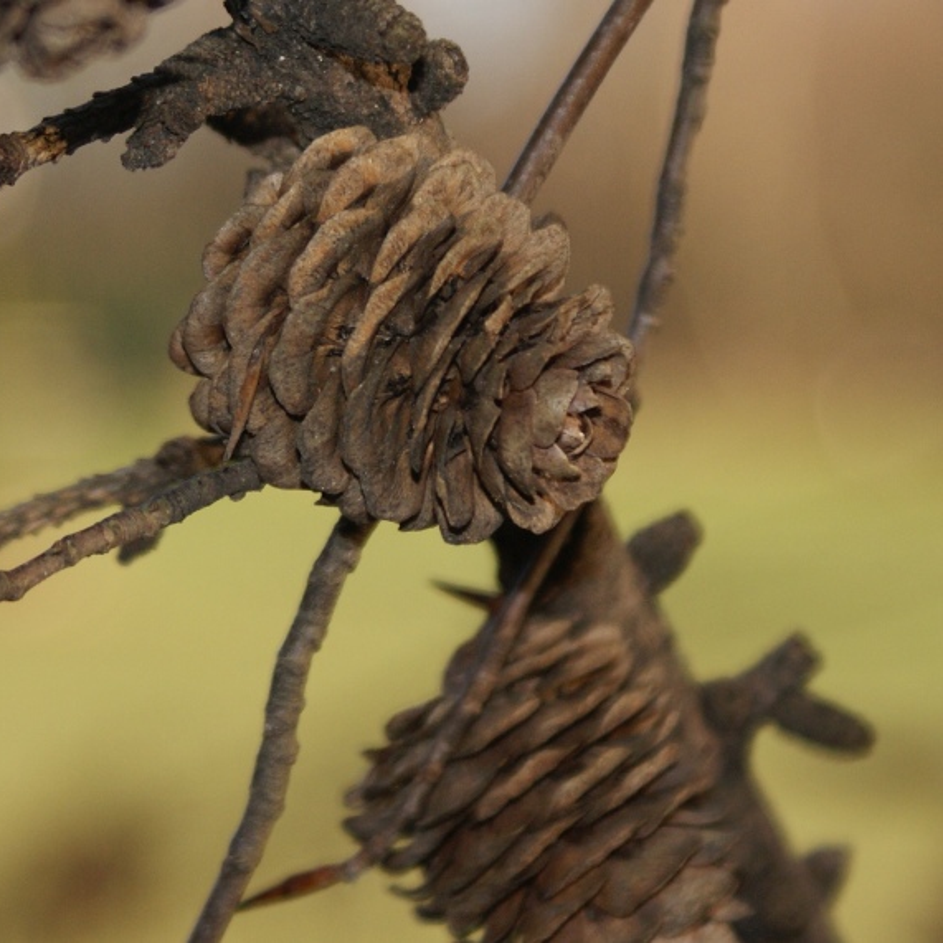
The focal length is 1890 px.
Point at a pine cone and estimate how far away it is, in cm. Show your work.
Location: (405, 341)
Opposite edges: (220, 232), (613, 466)
Size in the image = √((613 − 220)² + (466 − 232)²) = 457 px
Real size ≈ 2.7 cm
Depth = focal length × real size ÷ size in the image = 1890 × 2.7 ÷ 457 = 11.2 cm
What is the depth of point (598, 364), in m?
0.111
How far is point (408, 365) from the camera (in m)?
0.112
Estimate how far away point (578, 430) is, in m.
0.112
